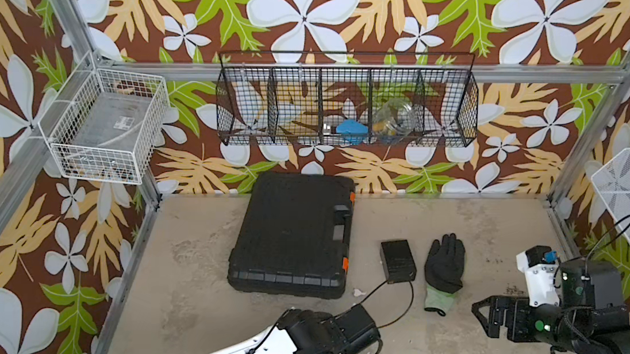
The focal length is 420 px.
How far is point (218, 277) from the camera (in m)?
1.052
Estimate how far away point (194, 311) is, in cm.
99.2
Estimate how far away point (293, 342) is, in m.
0.532
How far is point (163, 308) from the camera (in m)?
1.001
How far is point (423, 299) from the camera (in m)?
1.006
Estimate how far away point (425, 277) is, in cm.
103.2
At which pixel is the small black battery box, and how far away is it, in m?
(399, 267), 1.013 m
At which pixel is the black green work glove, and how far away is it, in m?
(444, 266), 1.059 m
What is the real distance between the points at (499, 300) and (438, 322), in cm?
35.5
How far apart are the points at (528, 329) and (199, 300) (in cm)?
73.1
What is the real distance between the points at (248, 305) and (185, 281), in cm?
18.6
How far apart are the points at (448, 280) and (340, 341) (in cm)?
50.5
